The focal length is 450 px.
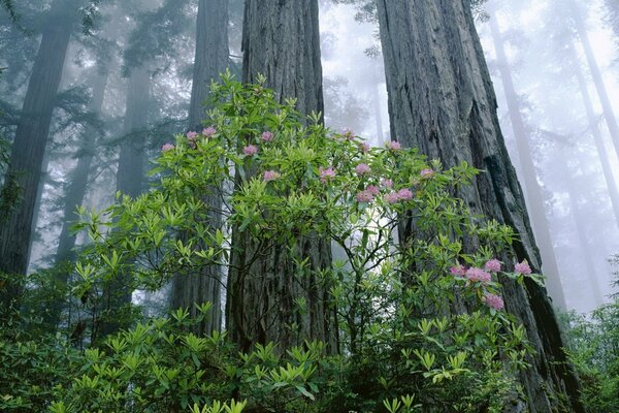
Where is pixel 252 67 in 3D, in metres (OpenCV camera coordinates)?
(-0.46, -1.12, 3.66)

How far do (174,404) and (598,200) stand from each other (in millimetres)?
51988

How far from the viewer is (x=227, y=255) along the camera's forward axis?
6.89 ft

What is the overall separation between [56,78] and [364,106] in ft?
96.6

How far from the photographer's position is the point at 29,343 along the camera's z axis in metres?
3.56

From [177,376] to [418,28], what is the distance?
3.23 m

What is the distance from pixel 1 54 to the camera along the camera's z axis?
16641 mm

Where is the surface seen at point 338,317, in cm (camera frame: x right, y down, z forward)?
(18, 67, 276)

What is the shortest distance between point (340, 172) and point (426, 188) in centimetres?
44

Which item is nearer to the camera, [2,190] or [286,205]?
[286,205]

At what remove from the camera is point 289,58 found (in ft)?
11.8

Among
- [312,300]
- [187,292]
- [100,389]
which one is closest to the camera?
[100,389]

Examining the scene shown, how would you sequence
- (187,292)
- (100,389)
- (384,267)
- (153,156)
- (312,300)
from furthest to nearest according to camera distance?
1. (153,156)
2. (187,292)
3. (312,300)
4. (384,267)
5. (100,389)

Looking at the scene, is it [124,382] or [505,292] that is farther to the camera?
[505,292]

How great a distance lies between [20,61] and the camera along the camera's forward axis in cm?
1700

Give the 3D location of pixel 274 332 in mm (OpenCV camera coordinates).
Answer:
(-201, 735, 2639)

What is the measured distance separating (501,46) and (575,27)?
678 cm

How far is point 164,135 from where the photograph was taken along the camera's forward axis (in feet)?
38.5

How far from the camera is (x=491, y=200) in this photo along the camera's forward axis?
312 centimetres

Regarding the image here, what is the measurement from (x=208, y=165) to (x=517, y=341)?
5.18ft

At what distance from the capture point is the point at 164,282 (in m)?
2.32

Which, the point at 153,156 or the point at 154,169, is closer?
the point at 154,169

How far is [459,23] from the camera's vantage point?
376 cm
